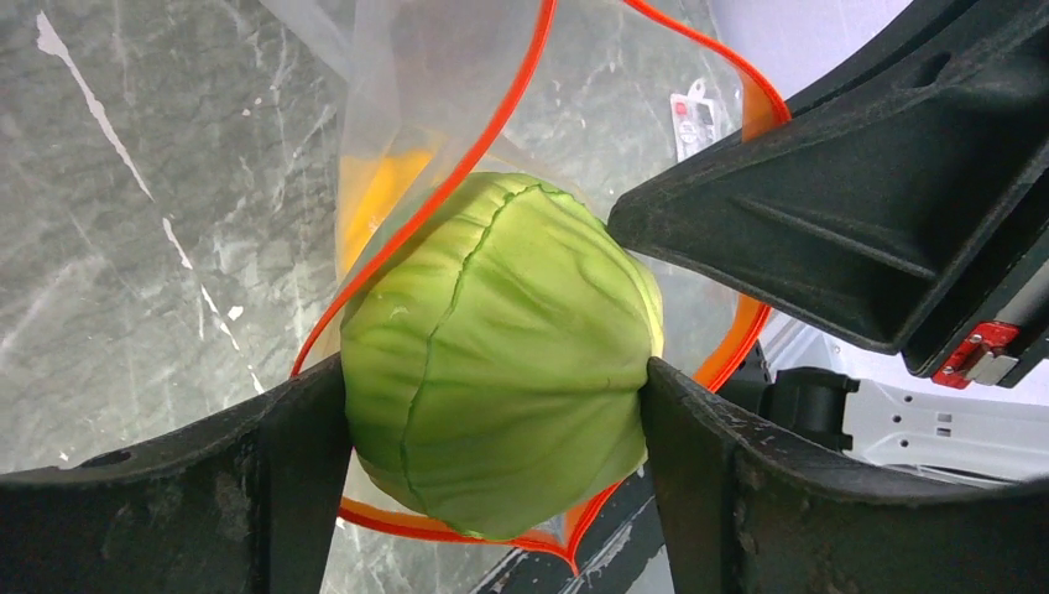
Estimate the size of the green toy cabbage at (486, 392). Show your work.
True size ~ 8.0 cm
Edges: (392, 496), (620, 248)
Size in pixels = sqrt((620 - 392)**2 + (496 - 248)**2) = 337 px
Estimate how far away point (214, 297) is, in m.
0.306
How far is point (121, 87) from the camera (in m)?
0.285
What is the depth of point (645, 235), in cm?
15.0
